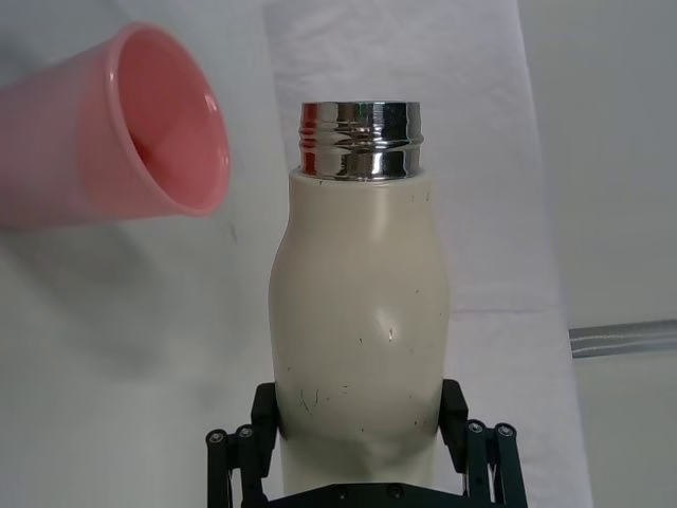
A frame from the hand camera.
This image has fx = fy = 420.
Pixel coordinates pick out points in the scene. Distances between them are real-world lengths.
### If I drew a straight line from the point at (645, 347) to the point at (501, 407), how long would it be?
roughly 36.4 cm

### Who is nearer to the camera, the point at (188, 382) or the point at (501, 407)?
The point at (188, 382) is closer.

### Depth reading at the point at (87, 241)?
Roughly 20.5 cm.

### Between the point at (90, 464) and the point at (259, 41), how far is it?
Looks like 46.1 cm.

### Along the optical axis, what's the offset from the point at (90, 464) to the point at (259, 41)?
The point at (259, 41) is farther by 30.0 cm.

### What's the z-distance of the point at (248, 157) from the camera?
About 40.6 cm from the camera.

